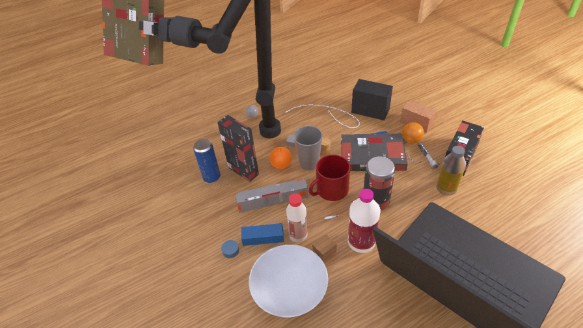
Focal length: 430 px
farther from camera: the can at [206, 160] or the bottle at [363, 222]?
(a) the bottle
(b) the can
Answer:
b
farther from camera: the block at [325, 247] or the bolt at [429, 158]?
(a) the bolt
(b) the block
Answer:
a
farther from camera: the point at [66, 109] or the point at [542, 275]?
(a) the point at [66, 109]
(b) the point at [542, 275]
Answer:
a
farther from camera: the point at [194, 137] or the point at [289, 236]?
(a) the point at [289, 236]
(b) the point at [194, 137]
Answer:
b
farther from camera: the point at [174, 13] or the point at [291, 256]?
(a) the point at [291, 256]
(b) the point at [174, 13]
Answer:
b
